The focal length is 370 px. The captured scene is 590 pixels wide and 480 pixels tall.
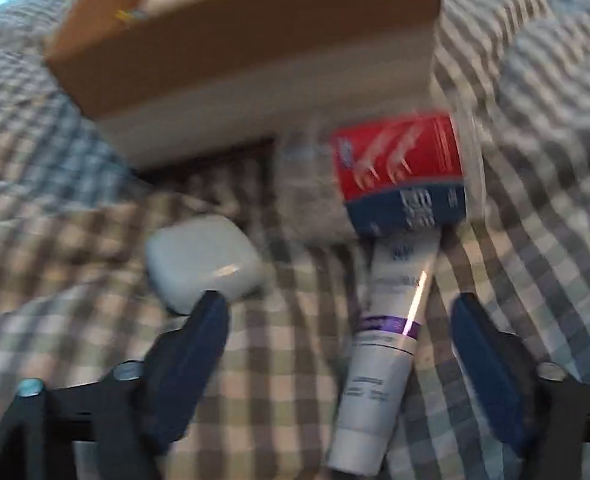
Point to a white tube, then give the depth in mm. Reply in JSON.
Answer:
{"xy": [386, 343], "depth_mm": 140}

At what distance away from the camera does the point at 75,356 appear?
0.374ft

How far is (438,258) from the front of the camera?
0.161 m

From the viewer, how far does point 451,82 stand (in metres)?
0.208

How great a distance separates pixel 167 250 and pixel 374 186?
96 millimetres

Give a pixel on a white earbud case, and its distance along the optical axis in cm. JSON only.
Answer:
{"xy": [201, 265], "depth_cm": 16.0}

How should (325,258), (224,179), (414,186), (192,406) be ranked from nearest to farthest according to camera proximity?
1. (192,406)
2. (414,186)
3. (325,258)
4. (224,179)

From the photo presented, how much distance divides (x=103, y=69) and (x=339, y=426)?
17.3 centimetres

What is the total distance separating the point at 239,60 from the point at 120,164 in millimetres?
104

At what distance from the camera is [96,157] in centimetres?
20.8

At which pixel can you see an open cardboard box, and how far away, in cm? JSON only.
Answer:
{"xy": [243, 29], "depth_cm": 13.0}

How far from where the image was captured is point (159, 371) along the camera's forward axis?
78 mm

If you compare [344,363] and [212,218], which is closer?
[344,363]

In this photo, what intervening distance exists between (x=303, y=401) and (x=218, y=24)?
15.0 centimetres

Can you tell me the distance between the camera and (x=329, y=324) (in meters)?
0.163

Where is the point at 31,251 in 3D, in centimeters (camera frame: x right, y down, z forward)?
(-12.0, 0.8, 13.8)

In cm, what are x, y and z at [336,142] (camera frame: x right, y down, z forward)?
(1.7, -4.0, 14.8)

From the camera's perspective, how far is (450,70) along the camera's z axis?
211mm

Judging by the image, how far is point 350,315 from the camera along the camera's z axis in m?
0.166

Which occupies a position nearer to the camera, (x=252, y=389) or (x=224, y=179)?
(x=252, y=389)
